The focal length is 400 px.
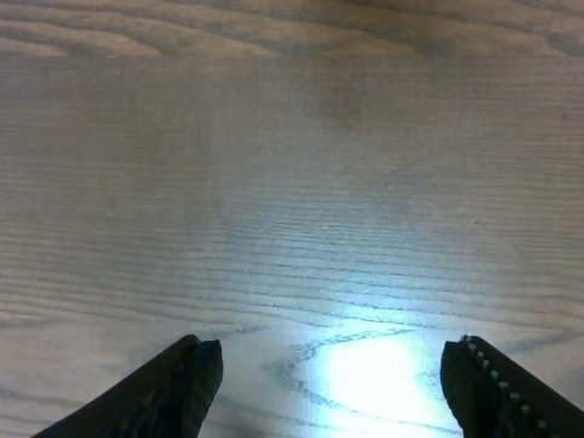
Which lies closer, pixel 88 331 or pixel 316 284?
pixel 316 284

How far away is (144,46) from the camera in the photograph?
259 mm

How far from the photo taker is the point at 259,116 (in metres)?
0.26

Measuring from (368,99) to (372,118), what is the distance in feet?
0.04

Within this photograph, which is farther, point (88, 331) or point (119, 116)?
point (88, 331)

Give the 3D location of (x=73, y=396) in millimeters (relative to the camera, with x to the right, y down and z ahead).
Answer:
(-163, 133, 312)

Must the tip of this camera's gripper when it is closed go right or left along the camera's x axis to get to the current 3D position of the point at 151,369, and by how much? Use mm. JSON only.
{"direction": "left", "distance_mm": 35}

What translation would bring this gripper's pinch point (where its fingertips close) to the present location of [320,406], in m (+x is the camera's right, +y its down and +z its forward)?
(0.012, 0.103, 0.192)

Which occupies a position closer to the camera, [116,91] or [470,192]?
[470,192]

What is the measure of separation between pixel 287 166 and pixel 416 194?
86 millimetres

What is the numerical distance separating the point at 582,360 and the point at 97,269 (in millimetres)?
345

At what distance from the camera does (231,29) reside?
0.25m

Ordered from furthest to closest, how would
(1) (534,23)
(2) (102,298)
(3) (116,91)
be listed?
(2) (102,298) → (3) (116,91) → (1) (534,23)

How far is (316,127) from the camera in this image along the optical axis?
25.2 centimetres

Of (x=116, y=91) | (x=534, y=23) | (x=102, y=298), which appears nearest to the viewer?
(x=534, y=23)

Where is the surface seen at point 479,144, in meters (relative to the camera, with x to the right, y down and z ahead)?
(0.119, -0.048, 0.239)

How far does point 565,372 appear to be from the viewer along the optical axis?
0.26 meters

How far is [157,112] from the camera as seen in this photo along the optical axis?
26.5 centimetres

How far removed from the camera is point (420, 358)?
0.27 m

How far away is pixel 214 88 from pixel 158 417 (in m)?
0.22

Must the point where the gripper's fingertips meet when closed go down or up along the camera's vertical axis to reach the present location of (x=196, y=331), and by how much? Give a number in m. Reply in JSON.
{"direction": "down", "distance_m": 0.046}

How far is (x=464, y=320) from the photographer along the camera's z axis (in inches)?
10.25

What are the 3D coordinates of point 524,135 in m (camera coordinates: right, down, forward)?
(0.147, -0.053, 0.235)

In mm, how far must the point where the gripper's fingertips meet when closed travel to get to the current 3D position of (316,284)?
176

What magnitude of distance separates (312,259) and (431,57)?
5.88 inches

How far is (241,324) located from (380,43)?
0.682ft

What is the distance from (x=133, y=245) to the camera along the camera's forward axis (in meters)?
0.28
